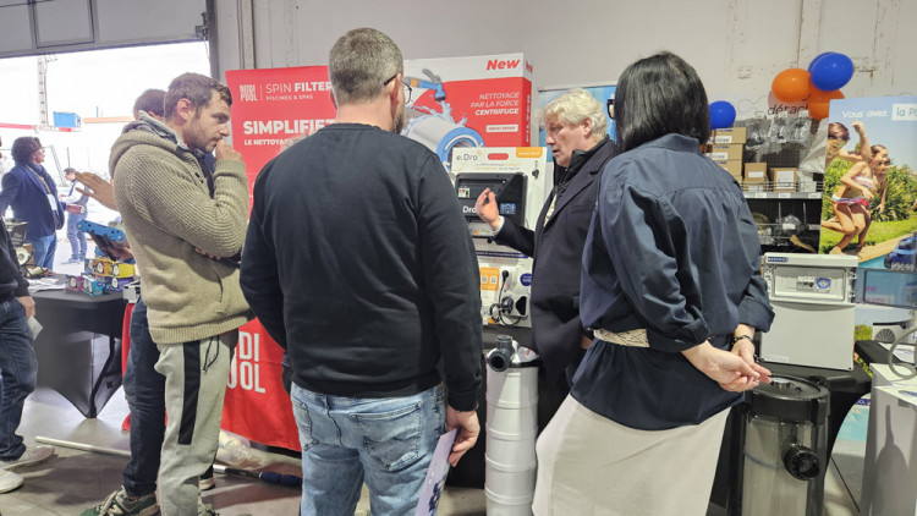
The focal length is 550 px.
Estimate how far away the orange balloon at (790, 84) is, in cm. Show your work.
Edges: (771, 86), (810, 86)
Real span ~ 27.5 cm
Span in the image = 810 - 771 = 39 px
Depth = focal length * real span / span in the image = 550 * 27.5 / 39 = 387.8 cm
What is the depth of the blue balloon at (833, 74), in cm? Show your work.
Edges: (808, 71), (854, 71)
Real span ~ 30.7 cm
Span in the image = 854 - 808 = 46 px
Depth = focal length * real span / span in the image = 550 * 30.7 / 46 = 367.1 cm
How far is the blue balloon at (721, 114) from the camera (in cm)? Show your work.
Edges: (722, 100), (722, 128)
Real span ~ 19.6 cm
Span in the image = 128 - 100 = 28 px
Depth = focal length * real span / span in the image = 550 * 19.6 / 28 = 385.0 cm
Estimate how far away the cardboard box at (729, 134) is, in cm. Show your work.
Edges: (712, 136), (746, 135)
Real span ~ 23.5 cm
Span in the image = sqrt((746 - 712)**2 + (136 - 135)**2) = 34 px
Depth = focal length * real span / span in the image = 550 * 23.5 / 34 = 380.1 cm
